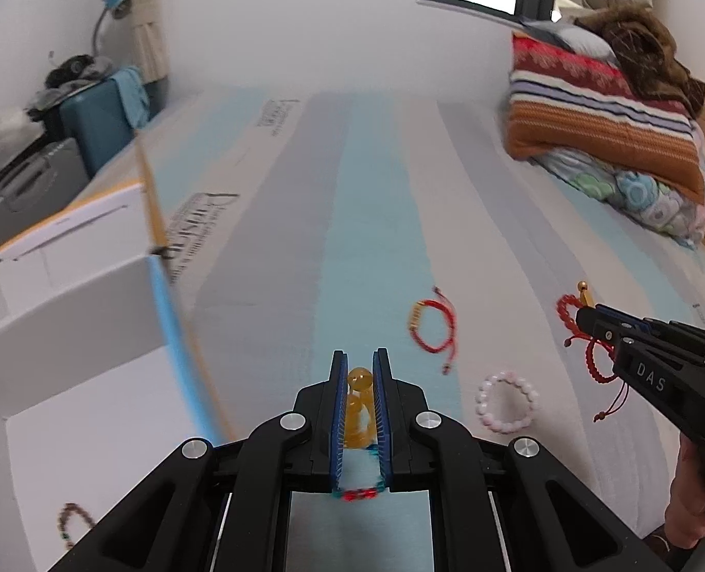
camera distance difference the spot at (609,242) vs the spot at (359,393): 40.7 cm
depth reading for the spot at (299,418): 7.7 cm
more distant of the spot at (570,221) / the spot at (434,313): the spot at (570,221)
